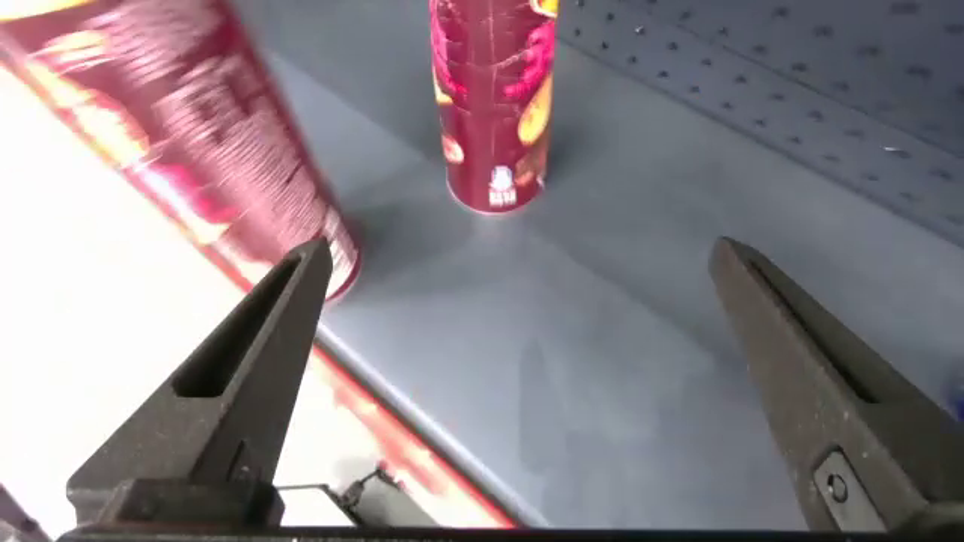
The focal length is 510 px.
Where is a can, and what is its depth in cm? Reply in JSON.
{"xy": [145, 68], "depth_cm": 14.7}
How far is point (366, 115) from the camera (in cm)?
38.8
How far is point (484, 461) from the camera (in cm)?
26.7
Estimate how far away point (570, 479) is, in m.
0.26
